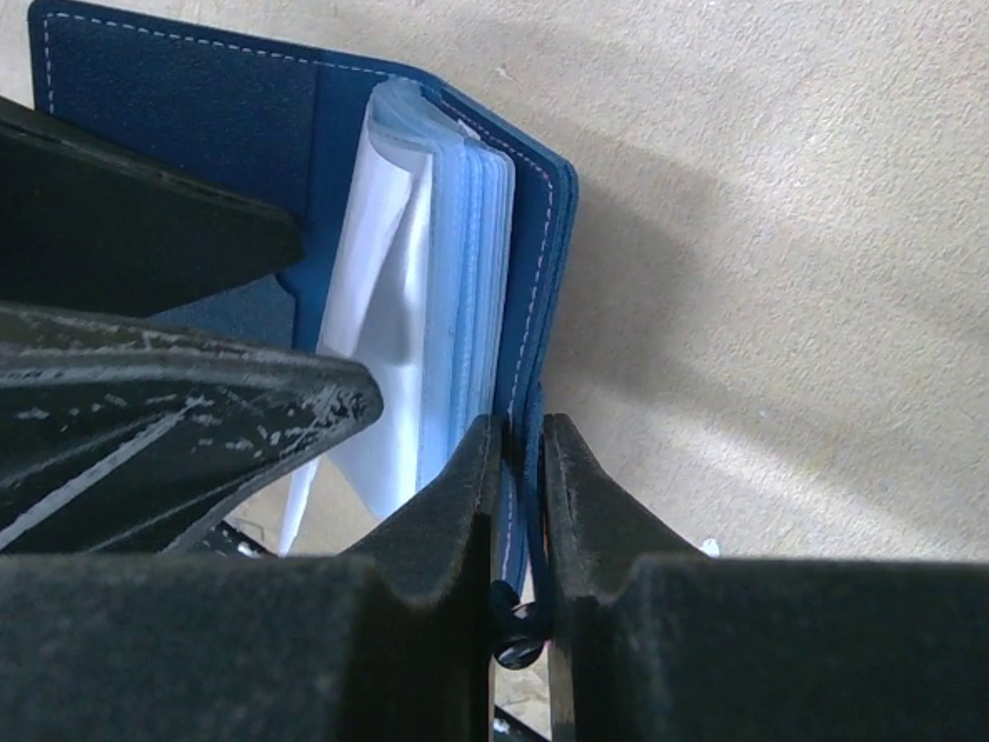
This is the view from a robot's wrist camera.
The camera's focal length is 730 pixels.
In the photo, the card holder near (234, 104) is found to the left of the gripper.
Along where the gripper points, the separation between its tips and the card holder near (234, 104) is 7 centimetres.
